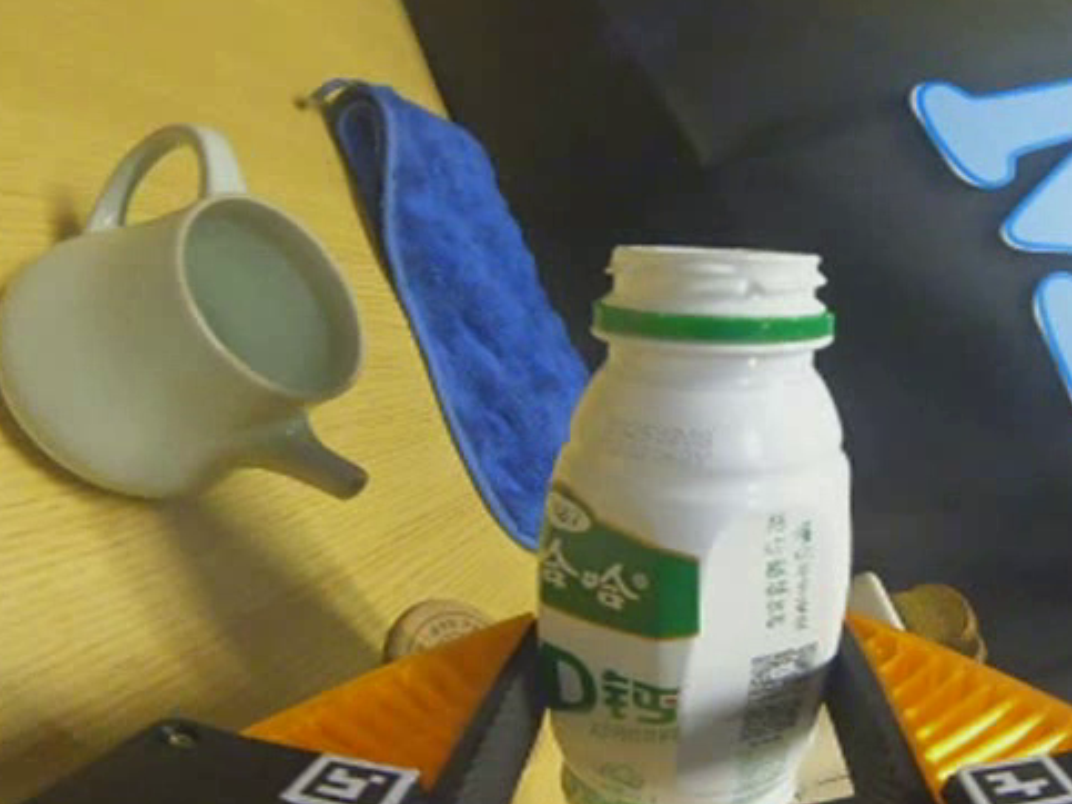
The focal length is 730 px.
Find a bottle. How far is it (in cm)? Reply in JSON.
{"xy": [695, 511], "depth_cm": 10.6}
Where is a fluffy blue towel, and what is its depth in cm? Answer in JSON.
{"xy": [509, 372], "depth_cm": 43.2}
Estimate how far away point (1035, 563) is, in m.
0.512
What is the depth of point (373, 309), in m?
0.343
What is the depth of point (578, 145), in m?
0.621
